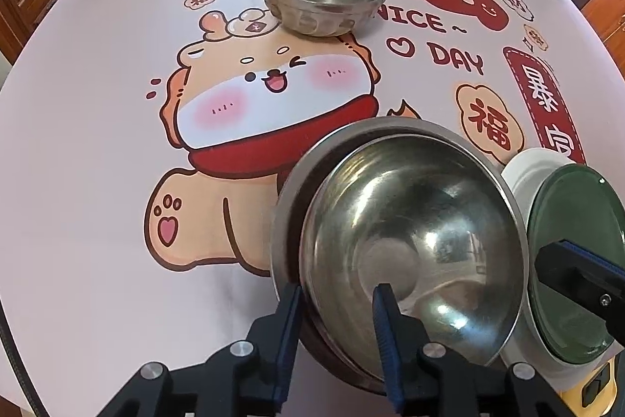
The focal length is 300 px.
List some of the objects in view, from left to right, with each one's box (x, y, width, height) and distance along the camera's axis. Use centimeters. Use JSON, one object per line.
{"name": "stainless steel bowl", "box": [271, 117, 257, 276], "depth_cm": 14.3}
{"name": "white plate", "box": [500, 148, 103, 244], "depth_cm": 21.8}

